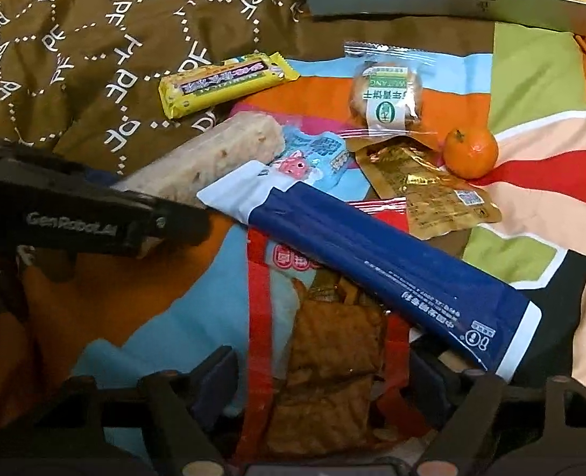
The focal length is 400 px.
farther from lens, the point at <338, 427> or the point at <453, 169> = point at <453, 169>
sensor-to-point at <285, 419> distance (centimetres) = 13.4
range the point at <453, 169> to the point at <204, 298> (centimetres) = 16.1
distance from camera to the point at <425, 239> (centimetres) = 18.7
